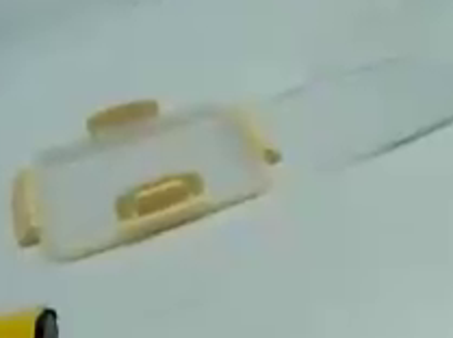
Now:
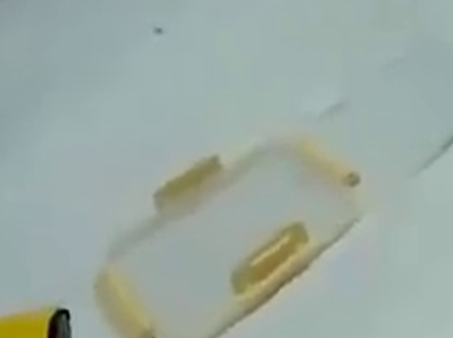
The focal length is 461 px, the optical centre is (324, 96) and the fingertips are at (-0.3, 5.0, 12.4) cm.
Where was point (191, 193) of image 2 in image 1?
[123, 130]
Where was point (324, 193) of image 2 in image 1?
[240, 161]
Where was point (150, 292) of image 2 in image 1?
[53, 202]
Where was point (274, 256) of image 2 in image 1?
[162, 195]
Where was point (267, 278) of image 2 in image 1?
[152, 214]
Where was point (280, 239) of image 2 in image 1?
[171, 181]
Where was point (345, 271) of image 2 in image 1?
[229, 233]
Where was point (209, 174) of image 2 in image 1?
[143, 117]
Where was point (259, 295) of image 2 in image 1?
[143, 228]
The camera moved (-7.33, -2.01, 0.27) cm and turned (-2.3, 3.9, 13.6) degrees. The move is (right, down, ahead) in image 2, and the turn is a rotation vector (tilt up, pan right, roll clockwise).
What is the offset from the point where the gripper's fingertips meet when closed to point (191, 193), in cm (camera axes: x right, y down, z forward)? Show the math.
Match in image 1: (123, 130)
Lens distortion: too large to triangulate
Estimated depth ≈ 33.6 cm
Right of the camera ≈ -10.1 cm
Down from the camera ≈ 7.5 cm
Offset = (right, down, depth) - fingertips = (-10.1, 7.5, 33.6) - (-0.3, 5.0, 12.4) = (-9.8, 2.5, 21.2) cm
If I closed now, would that point be between the fingertips? no
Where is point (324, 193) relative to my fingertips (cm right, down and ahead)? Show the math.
Match in image 1: (240, 161)
Lens distortion: small
Without the rotation = (240, 161) rotated by (2.3, -3.9, -13.6) degrees = (224, 165)
Disparity in x = 224 - 324 = -100 px
Pixels from centre = 224 - 324 = -100 px
Depth = (focal length * move right - pixels from centre * move ahead) / disparity = (461 * (-7.33) - (-100) * 0.27) / (-100) = (-3379.13 - (-27)) / (-100) = -3352.13 / (-100) = 33.5 cm
Right of the camera ≈ 0.0 cm
Down from the camera ≈ 7.2 cm
Offset = (right, down, depth) - fingertips = (0.0, 7.2, 33.5) - (-0.3, 5.0, 12.4) = (0.3, 2.2, 21.1) cm
If I closed now, would that point be between the fingertips? no
